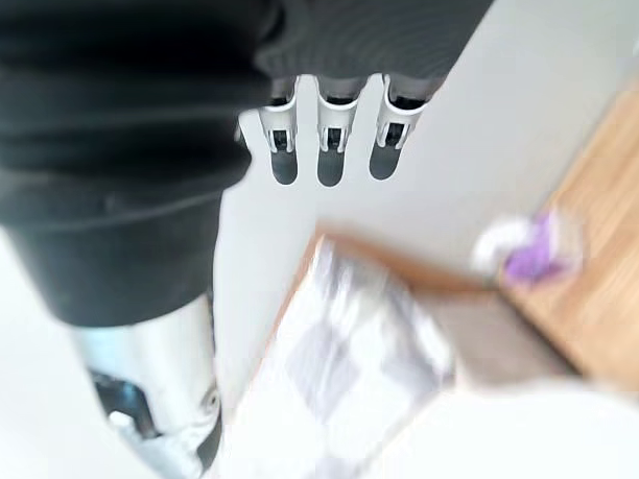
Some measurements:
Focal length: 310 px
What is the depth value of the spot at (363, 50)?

Maybe 7 cm.

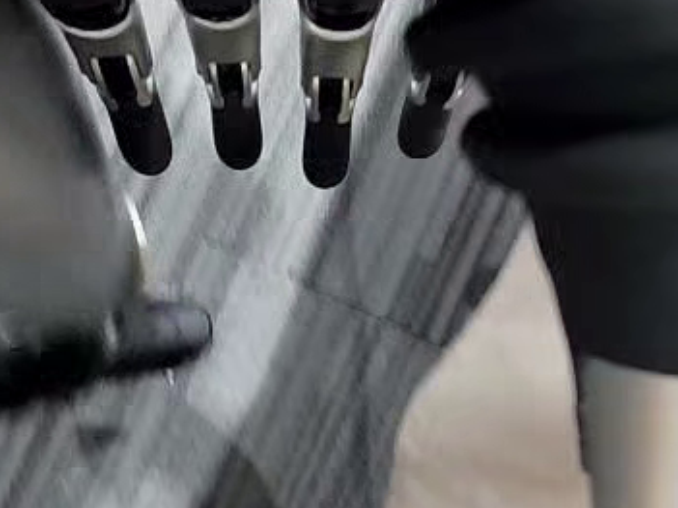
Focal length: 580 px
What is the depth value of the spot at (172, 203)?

Maybe 60 cm.

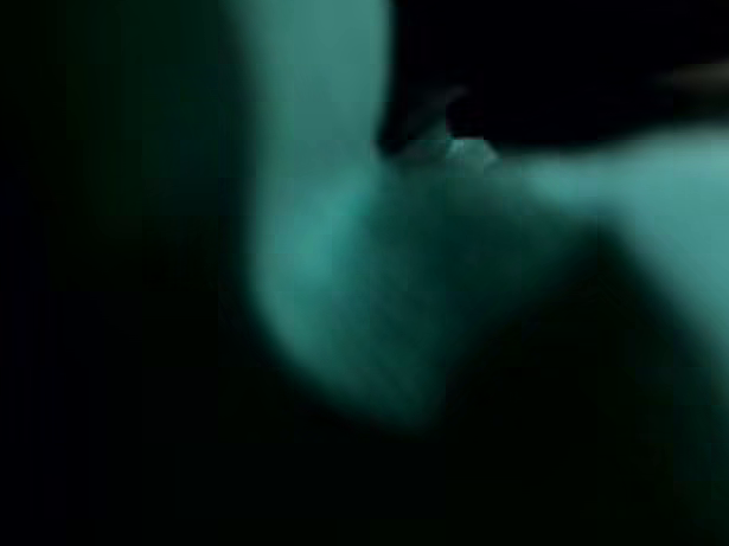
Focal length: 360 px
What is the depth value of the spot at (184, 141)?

Maybe 7 cm.

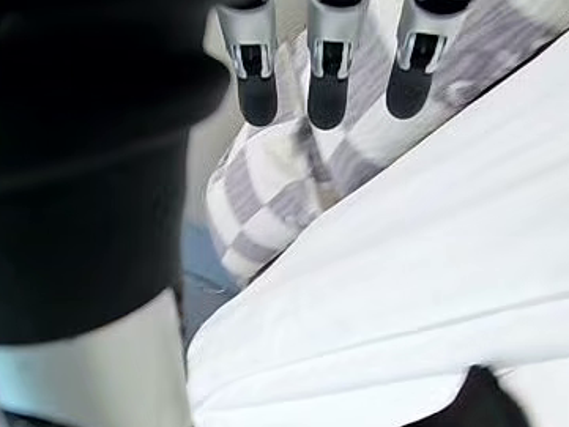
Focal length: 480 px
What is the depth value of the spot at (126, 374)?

Maybe 6 cm.

